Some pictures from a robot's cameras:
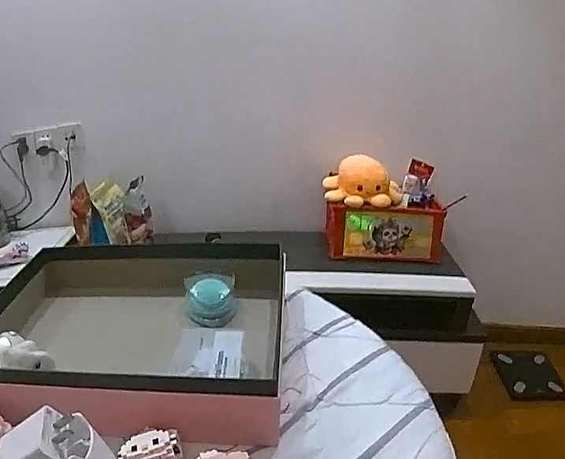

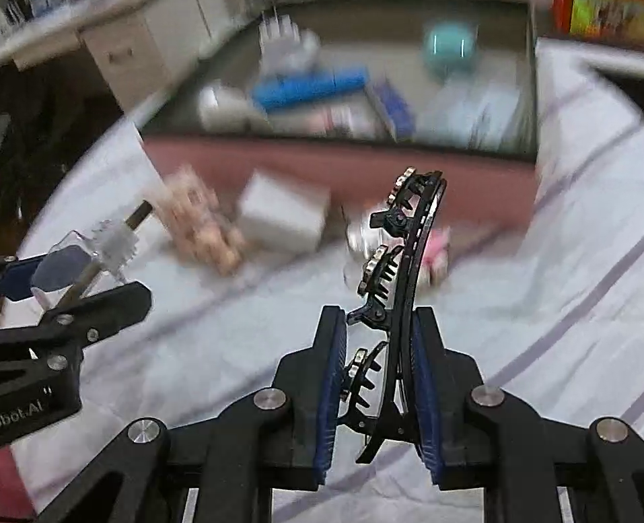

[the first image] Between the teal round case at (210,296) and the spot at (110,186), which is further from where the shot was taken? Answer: the spot at (110,186)
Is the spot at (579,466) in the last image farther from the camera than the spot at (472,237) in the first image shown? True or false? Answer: false
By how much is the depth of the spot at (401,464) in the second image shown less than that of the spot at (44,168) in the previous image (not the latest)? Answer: 4.1 ft
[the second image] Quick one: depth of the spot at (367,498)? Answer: 0.5 ft
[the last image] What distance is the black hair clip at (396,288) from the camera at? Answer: 0.4 ft
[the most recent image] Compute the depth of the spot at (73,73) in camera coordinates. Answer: 6.7 ft
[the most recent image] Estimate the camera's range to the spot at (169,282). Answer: 0.9 ft
